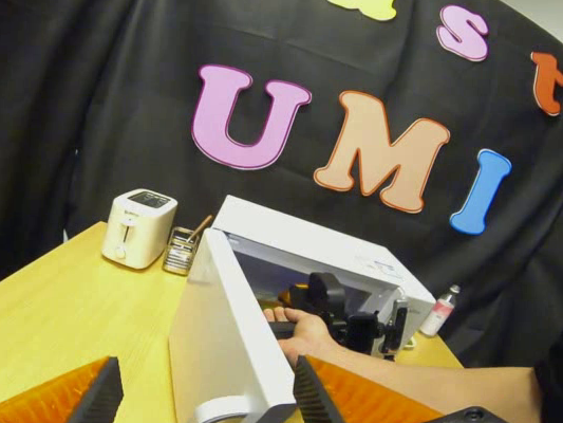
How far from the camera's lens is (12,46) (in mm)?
474

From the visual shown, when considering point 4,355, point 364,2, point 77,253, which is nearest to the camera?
point 4,355

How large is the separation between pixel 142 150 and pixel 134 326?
0.579 meters

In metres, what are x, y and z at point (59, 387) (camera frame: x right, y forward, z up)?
(-0.081, 0.093, -0.079)

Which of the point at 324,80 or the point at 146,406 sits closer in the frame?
the point at 146,406

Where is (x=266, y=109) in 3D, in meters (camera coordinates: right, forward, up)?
(-0.031, 0.868, 0.309)

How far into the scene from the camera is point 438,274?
0.975 metres

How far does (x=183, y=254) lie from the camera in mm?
775

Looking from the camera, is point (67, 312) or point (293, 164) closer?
point (67, 312)

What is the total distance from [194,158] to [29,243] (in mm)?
557

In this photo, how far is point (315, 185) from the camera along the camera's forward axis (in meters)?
0.910

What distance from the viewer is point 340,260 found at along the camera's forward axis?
53.6 cm

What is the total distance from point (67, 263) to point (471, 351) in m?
1.368

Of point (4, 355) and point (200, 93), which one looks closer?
point (4, 355)

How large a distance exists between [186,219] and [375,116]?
0.622 metres

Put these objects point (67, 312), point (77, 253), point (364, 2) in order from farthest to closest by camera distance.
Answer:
point (364, 2), point (77, 253), point (67, 312)

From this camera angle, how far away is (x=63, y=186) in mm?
839

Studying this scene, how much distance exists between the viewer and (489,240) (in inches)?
37.48

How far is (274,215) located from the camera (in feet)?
2.244

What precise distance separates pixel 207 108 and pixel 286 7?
0.417 metres

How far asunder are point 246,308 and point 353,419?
0.226m

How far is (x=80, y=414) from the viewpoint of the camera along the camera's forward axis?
0.259 ft

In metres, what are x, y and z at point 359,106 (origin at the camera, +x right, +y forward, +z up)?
(0.221, 0.862, 0.317)
